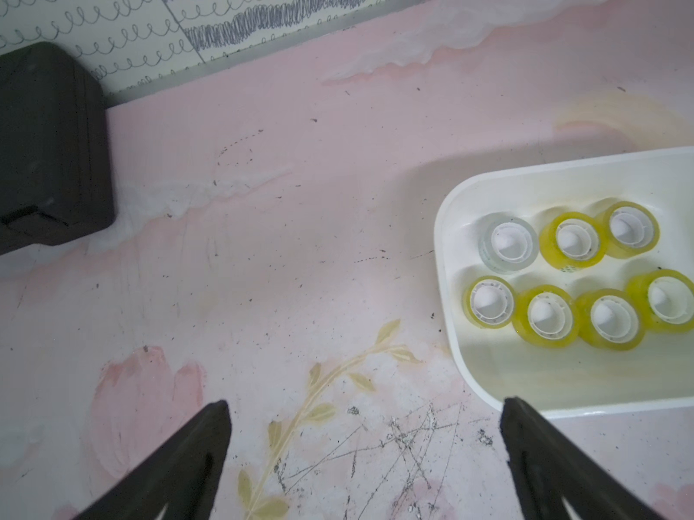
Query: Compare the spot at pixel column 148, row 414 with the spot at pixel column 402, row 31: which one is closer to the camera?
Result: the spot at pixel column 148, row 414
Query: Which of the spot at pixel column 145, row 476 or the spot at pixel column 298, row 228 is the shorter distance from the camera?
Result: the spot at pixel column 145, row 476
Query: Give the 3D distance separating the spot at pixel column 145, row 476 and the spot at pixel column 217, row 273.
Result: 250 millimetres
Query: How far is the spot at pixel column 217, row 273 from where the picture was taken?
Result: 303 millimetres
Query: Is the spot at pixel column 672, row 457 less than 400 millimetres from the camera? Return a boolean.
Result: true
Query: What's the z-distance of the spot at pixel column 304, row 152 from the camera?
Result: 320 millimetres
